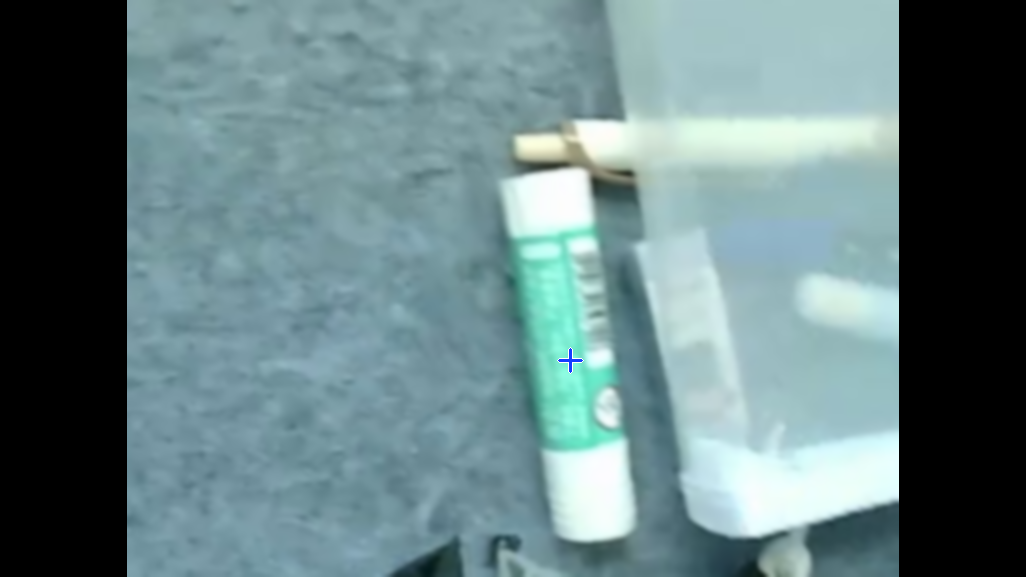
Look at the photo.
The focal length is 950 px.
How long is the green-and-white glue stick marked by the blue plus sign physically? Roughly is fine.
Somewhere around 8 centimeters.
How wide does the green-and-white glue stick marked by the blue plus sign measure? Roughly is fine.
Probably around 2 centimeters.
